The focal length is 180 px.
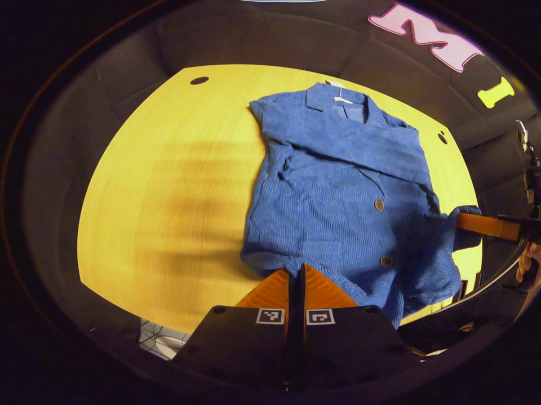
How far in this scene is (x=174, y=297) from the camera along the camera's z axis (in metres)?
0.208

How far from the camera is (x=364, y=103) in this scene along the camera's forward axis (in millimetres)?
382

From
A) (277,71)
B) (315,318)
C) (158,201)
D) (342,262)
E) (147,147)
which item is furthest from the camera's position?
(277,71)

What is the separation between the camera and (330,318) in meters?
0.065

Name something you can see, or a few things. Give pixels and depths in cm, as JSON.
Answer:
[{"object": "blue corduroy garment", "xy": [346, 202], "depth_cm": 26.4}, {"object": "yellow wooden bench", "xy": [160, 197], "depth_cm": 26.4}, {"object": "sleeve", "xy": [341, 143], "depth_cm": 27.3}]

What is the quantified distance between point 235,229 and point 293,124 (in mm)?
214

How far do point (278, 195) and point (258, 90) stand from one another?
336 millimetres

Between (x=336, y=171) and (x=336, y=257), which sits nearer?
(x=336, y=257)

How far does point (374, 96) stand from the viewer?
16.84 inches

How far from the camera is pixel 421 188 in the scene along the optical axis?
28.2 centimetres

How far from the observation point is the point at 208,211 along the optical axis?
260mm

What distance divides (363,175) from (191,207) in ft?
0.966

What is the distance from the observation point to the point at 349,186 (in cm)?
27.6

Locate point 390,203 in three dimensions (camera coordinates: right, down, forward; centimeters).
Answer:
(21.1, 0.2, 26.9)

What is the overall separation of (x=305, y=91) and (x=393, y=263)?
1.552 ft

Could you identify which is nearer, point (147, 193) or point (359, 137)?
point (147, 193)

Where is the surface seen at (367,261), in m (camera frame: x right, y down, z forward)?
(0.144, 0.102, 0.231)

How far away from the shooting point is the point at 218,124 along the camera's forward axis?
12.79 inches
